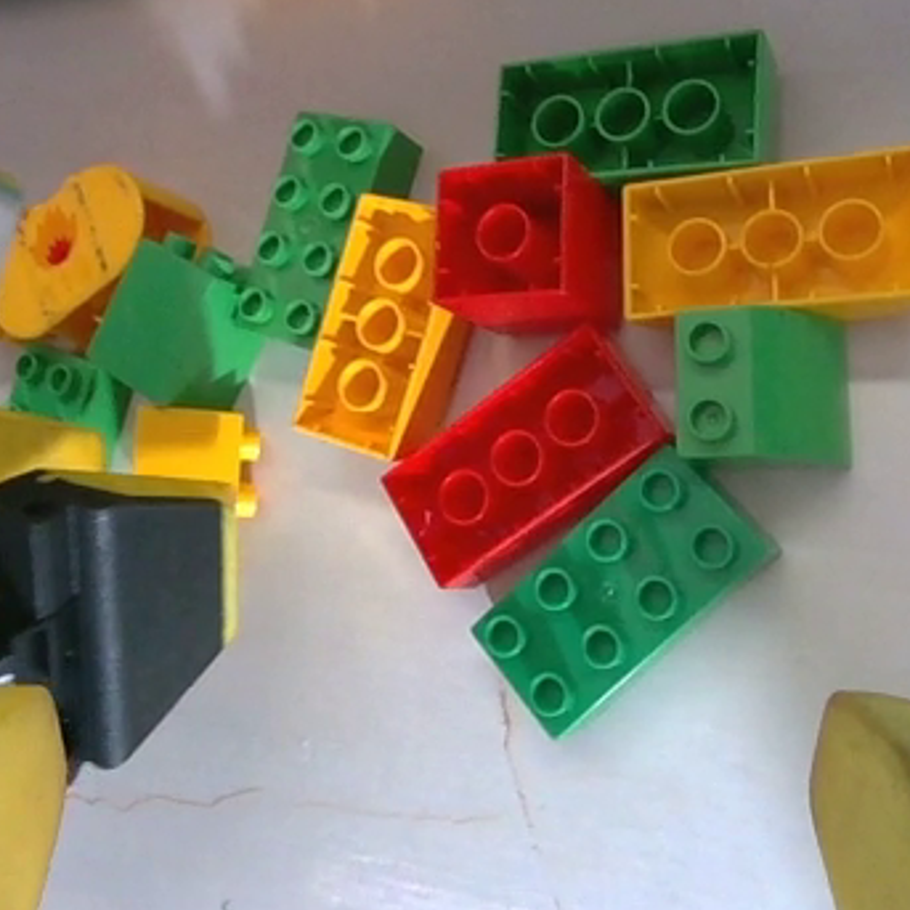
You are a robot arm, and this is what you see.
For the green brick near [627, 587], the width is 31 millimetres.
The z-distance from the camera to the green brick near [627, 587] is 226 millimetres.
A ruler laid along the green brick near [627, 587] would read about 64 millimetres.
